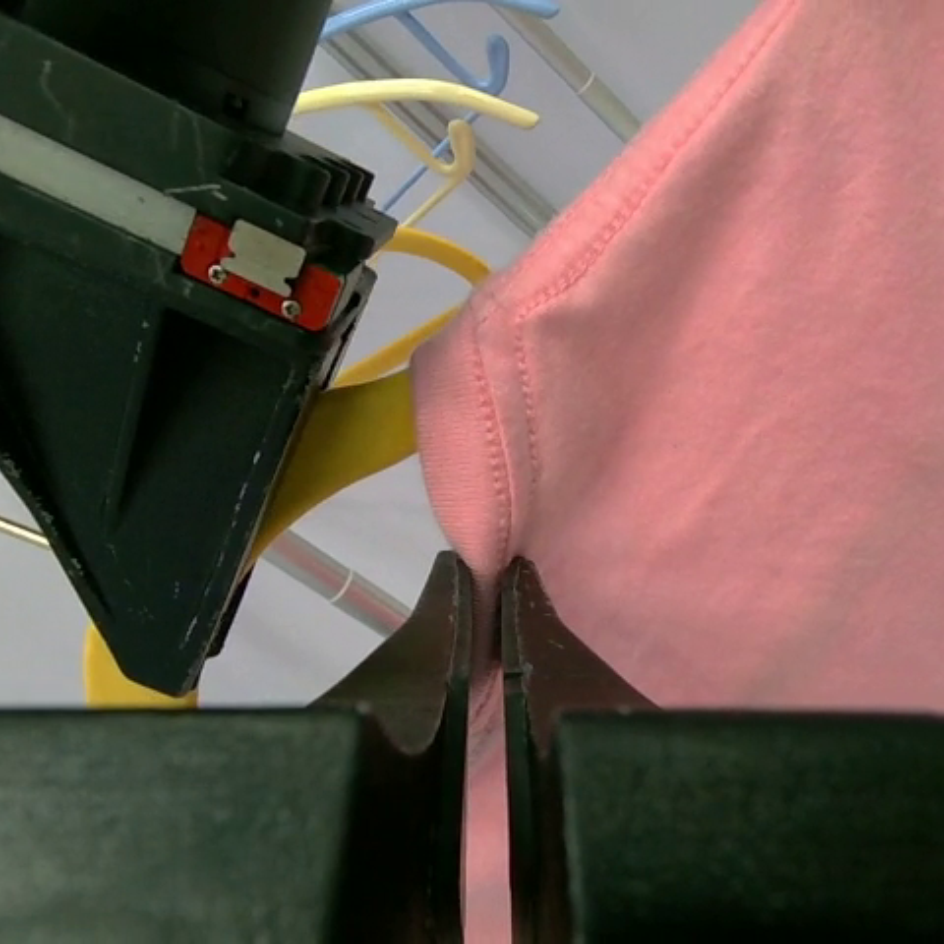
Is the gripper lined up with the cloth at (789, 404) to within 30 millimeters?

No.

How far ahead of the fingertips is the cloth, measured along the gripper's pointing direction? A rough figure will do.

Approximately 29 millimeters.

